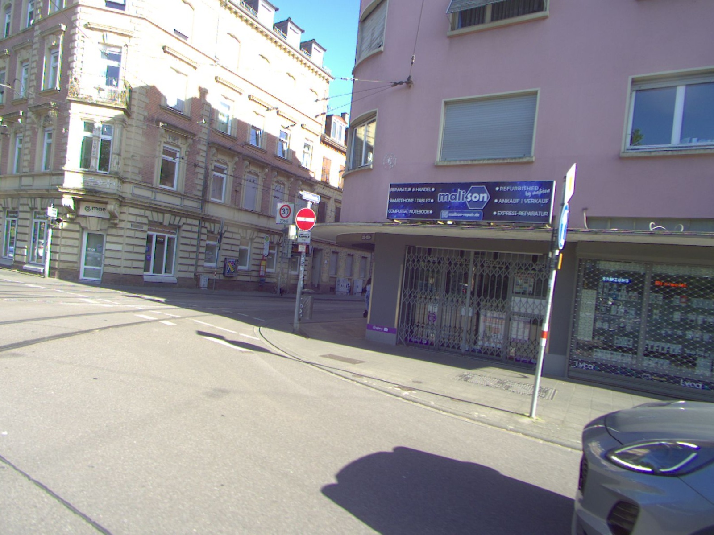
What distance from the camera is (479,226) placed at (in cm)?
926

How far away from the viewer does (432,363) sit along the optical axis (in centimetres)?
958

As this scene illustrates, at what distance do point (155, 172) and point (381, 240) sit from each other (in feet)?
48.6

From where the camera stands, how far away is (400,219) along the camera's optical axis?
10.2 meters

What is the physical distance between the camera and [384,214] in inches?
468

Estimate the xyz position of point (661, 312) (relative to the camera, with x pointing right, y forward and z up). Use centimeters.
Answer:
(610, 915, -87)

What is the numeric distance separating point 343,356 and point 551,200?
5069 millimetres

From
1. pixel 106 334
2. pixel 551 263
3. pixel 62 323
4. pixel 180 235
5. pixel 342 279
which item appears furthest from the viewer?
pixel 342 279

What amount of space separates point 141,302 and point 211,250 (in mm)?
12226

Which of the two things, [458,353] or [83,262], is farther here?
[83,262]

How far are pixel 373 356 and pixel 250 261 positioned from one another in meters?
19.8

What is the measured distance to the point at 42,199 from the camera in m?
20.5

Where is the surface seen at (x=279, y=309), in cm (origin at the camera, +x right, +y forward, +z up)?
(-325, 1821, -168)

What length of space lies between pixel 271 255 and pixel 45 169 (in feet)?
45.1

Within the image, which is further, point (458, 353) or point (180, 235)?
point (180, 235)

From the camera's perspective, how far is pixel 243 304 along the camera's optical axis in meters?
18.1

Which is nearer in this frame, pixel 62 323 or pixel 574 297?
pixel 62 323

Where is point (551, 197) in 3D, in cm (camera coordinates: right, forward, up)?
(373, 872, 130)

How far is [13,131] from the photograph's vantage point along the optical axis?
22684 millimetres

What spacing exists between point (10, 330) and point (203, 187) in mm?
17971

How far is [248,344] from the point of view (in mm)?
9041

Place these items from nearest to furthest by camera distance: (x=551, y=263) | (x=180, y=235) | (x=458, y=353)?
(x=551, y=263) < (x=458, y=353) < (x=180, y=235)

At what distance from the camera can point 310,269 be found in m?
33.2
